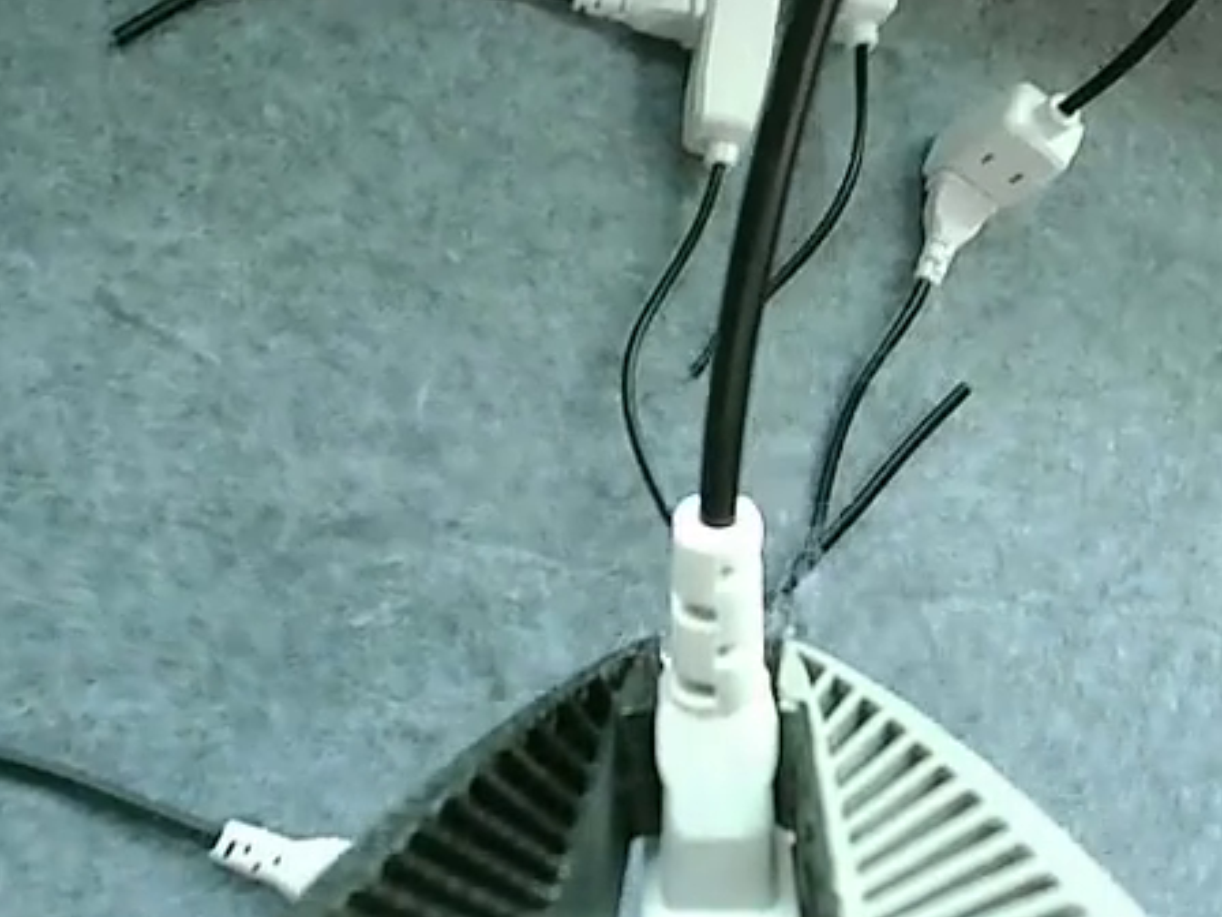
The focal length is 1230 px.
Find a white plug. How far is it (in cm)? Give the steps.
Pixel: (1005, 148)
Edges: (926, 222), (1057, 103)
Apparent size = √((1057 − 926)² + (222 − 103)²) = 177 px
True size ≈ 5.4 cm
Distance = focal length × true size ÷ apparent size = 1230 × 5.4 ÷ 177 = 37.5 cm
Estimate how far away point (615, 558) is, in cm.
35.0
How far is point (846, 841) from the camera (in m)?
0.10
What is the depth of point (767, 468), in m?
0.38
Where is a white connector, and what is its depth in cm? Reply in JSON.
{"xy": [718, 893], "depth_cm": 12.1}
